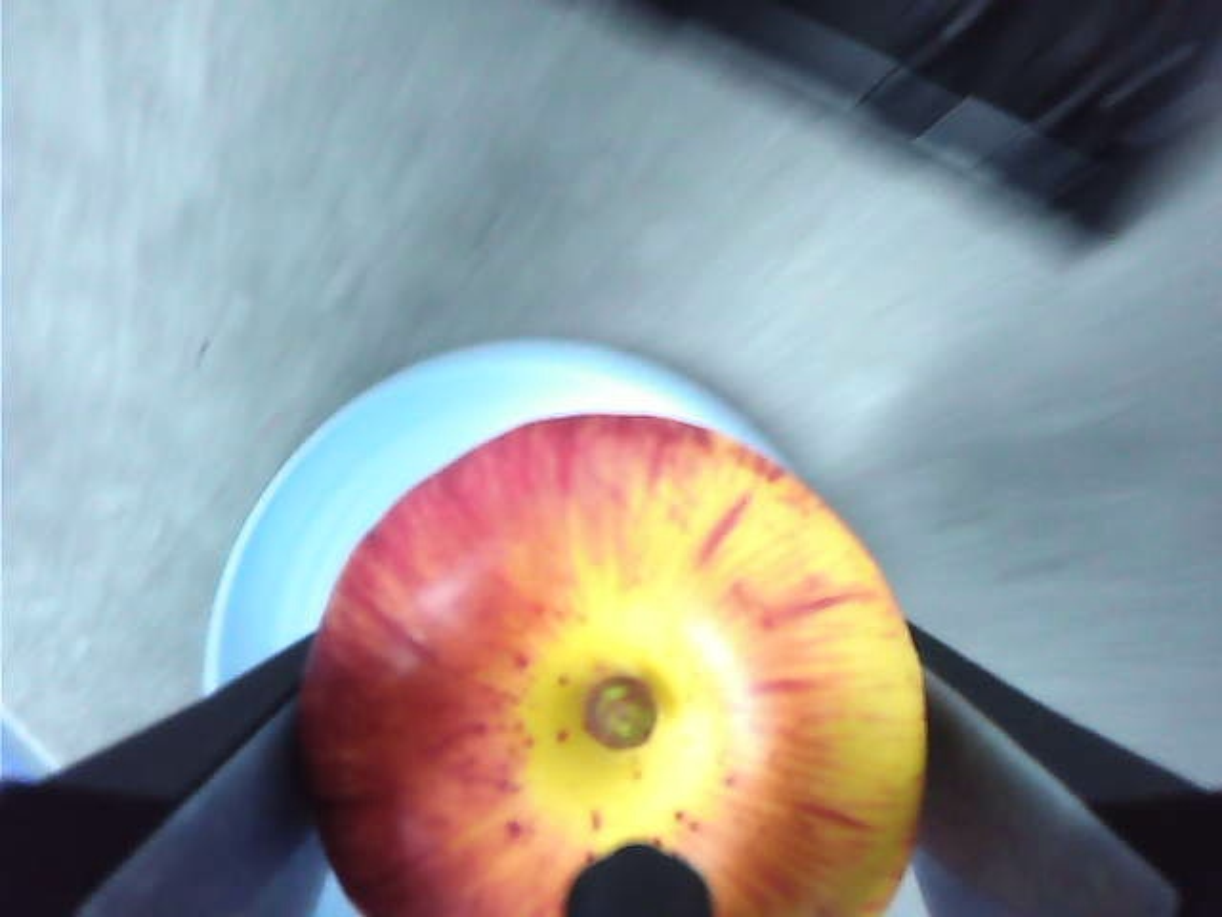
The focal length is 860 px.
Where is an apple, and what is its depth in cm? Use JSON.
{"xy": [608, 639], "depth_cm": 8.5}
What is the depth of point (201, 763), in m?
0.082
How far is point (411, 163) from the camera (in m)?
0.328
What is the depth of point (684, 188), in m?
0.302
